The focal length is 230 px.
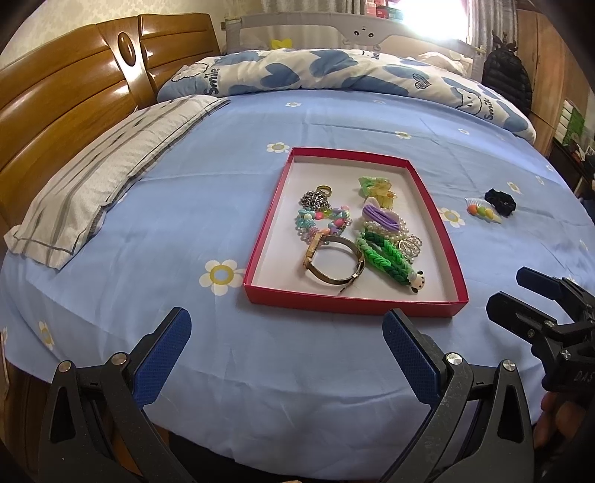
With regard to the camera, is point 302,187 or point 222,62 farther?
point 222,62

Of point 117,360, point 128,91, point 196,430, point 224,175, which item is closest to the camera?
point 117,360

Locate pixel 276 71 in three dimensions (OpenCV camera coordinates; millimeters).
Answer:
(-42, -676, 708)

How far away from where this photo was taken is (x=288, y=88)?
2.516 ft

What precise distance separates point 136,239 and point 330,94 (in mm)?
808

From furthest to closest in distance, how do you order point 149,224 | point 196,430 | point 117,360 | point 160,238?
point 149,224
point 160,238
point 196,430
point 117,360

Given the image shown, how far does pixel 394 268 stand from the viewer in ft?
0.704

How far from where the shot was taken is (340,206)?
12.03 inches

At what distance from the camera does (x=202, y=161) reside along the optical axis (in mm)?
417

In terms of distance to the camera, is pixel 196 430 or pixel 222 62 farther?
pixel 222 62

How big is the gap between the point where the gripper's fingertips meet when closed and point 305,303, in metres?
0.065

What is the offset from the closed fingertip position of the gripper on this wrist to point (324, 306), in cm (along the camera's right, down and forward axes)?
(3.2, 1.8, 6.0)

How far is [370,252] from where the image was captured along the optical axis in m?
0.229

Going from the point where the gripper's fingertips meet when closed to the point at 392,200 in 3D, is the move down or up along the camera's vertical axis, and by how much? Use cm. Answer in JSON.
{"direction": "up", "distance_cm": 9.6}

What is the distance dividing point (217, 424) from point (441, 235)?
30.4cm

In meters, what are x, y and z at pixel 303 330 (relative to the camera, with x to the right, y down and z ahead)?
(0.014, 0.074, 0.188)

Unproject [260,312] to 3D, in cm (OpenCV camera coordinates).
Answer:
(-2.4, 6.2, 20.1)

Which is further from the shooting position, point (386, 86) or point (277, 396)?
point (386, 86)

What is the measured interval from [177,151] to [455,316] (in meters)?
0.597

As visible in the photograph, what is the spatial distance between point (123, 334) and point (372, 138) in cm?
56.7

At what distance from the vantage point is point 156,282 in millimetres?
225

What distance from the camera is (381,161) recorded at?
368 millimetres

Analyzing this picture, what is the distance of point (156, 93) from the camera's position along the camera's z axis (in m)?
0.783

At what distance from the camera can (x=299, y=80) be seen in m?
0.737

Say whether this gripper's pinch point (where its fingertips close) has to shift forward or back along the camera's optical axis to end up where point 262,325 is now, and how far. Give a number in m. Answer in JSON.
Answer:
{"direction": "forward", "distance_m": 0.062}

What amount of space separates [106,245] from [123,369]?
308mm

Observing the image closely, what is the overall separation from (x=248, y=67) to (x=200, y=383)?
1.004 meters
